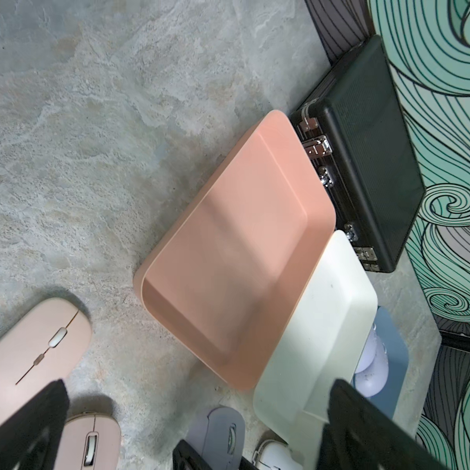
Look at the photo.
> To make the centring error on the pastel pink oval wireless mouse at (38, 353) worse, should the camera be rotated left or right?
right
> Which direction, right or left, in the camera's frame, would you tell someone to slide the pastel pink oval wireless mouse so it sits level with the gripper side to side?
right
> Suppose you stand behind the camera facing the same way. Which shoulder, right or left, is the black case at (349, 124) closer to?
right
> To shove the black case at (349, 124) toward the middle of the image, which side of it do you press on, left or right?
right
